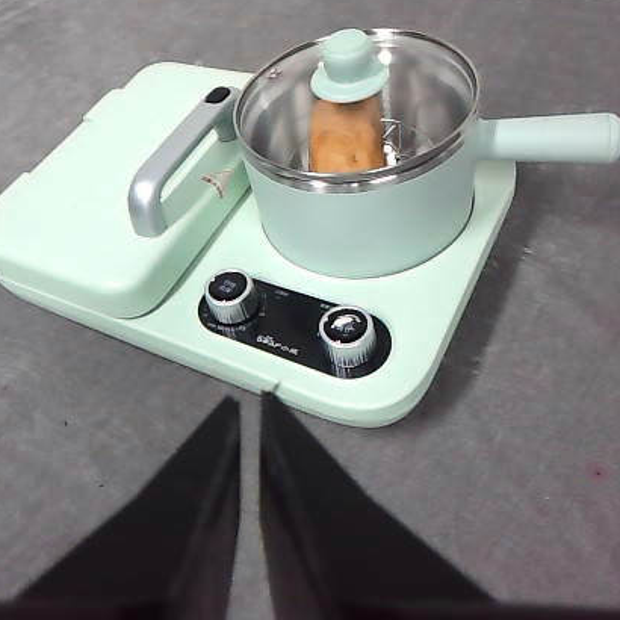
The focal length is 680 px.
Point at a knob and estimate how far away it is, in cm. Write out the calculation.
Pixel: (347, 331)
Edges: (347, 306), (347, 366)
Span in pixels = 366 - 306 = 60 px
Physical span ~ 3.7 cm
Depth = focal length * physical span / span in pixels = 680 * 3.7 / 60 = 41.9 cm
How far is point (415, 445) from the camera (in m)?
0.429
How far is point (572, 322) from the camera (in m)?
0.464
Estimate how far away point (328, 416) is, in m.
0.411
